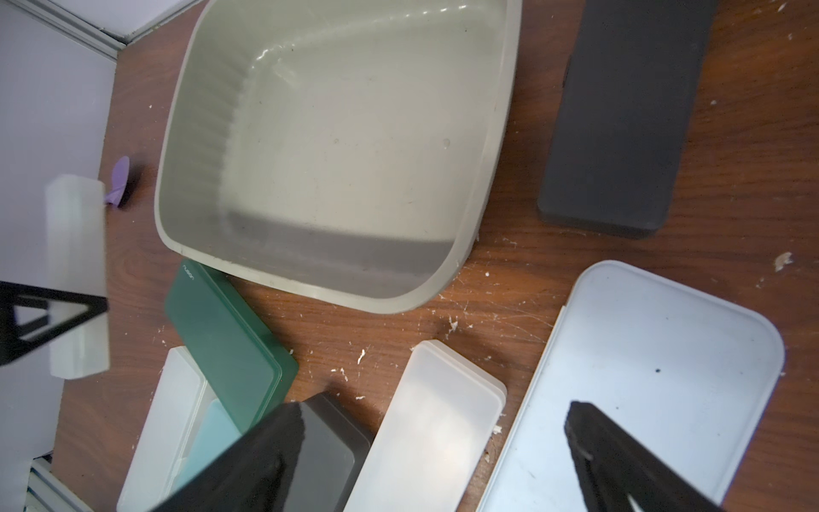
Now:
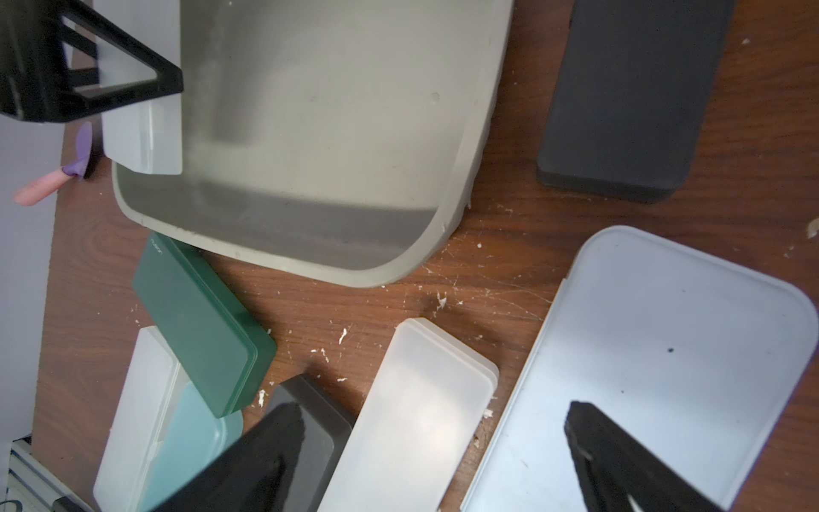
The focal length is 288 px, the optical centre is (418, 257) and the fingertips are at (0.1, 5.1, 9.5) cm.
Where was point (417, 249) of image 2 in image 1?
[437, 279]
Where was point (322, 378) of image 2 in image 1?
[341, 396]
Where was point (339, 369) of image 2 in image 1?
[358, 387]
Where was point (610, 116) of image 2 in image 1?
[599, 164]
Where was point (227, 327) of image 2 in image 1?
[254, 346]
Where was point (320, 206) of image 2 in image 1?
[342, 236]
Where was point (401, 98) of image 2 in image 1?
[415, 142]
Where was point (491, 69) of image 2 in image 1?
[500, 117]
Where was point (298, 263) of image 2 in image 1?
[326, 291]
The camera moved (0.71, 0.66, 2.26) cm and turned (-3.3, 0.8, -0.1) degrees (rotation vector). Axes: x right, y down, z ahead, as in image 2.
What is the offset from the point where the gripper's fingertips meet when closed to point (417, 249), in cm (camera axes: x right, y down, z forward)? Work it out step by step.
Match in image 1: (437, 279)
Lens distortion: small, but non-square pixels can throw off triangulation
Estimated depth ≈ 14.0 cm
Right of the camera = (x − centre x) × depth / focal length = (417 − 418) × 14.0 / 288 = 0.0 cm
Down from the camera = (y − centre y) × depth / focal length = (249 − 257) × 14.0 / 288 = -0.4 cm
Offset = (right, down, depth) − fingertips = (0.0, -0.4, 14.0) − (0.1, 5.1, 9.5) = (-0.1, -5.5, 4.5) cm
Between the fingers? no
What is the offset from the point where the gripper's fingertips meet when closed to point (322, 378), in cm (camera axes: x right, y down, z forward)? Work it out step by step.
Match in image 1: (341, 396)
Lens distortion: small
Corrected for the turn = (341, 396) rotated by (3.3, -0.8, 0.1) degrees = (338, 376)
Shift in x = 338 − 322 = 16 px
Pixels from centre = 338 − 418 = -80 px
Depth = (focal length × move right − pixels from centre × move ahead) / shift = (288 × 0.71 − (-80) × 2.26) / 16 = (204.48 − (-180.8)) / 16 = 385.28 / 16 = 24.1 cm
Right of the camera ≈ -8.1 cm
Down from the camera ≈ 9.5 cm
Offset = (right, down, depth) − fingertips = (-8.1, 9.5, 24.1) − (0.1, 5.1, 9.5) = (-8.2, 4.4, 14.6) cm
Between the fingers? no
